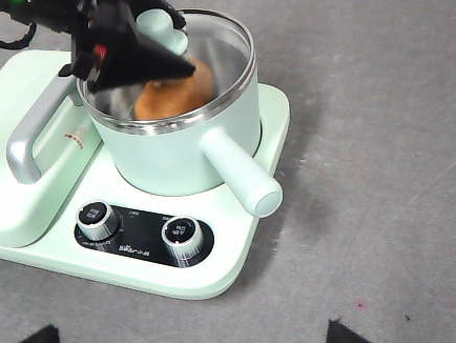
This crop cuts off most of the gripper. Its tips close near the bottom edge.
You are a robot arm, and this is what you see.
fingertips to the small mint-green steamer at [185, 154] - 28.4 centimetres
